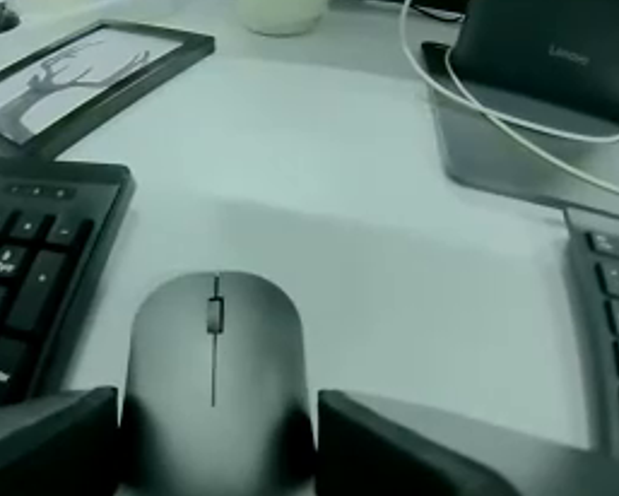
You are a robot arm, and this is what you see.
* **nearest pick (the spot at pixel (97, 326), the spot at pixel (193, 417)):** the spot at pixel (193, 417)
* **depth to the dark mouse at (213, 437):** 0.085 m
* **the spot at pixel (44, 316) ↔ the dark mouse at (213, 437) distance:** 0.079 m
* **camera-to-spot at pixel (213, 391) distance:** 0.090 m
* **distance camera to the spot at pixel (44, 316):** 0.109 m
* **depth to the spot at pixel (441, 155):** 0.219 m
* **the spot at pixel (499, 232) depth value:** 0.188 m
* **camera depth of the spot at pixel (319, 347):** 0.140 m
